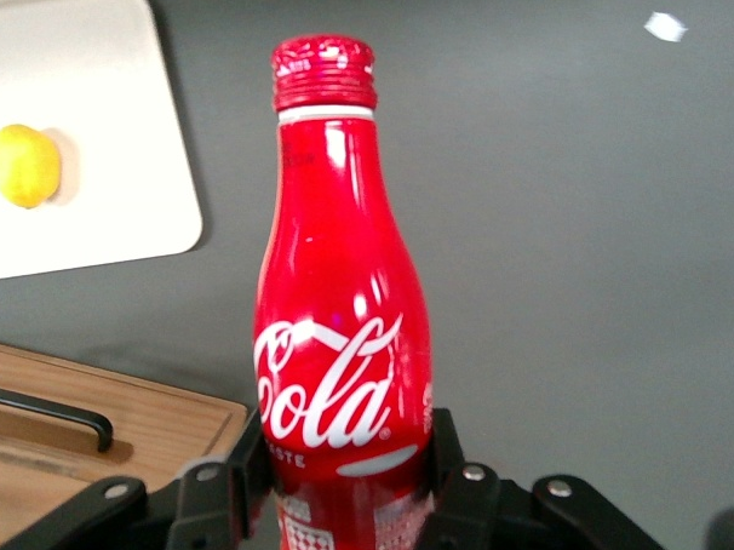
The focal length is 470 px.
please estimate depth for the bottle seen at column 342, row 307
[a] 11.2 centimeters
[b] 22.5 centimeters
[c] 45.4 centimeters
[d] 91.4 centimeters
a
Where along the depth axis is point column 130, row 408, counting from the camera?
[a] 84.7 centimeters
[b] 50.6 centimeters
b
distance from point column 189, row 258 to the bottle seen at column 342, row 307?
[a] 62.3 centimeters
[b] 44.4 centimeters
b
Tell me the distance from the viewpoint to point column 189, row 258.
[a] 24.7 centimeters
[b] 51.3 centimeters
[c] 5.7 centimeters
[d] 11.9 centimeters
b
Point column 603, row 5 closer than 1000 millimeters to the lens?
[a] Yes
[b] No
a
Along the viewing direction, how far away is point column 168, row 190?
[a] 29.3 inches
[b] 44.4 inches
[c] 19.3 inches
c
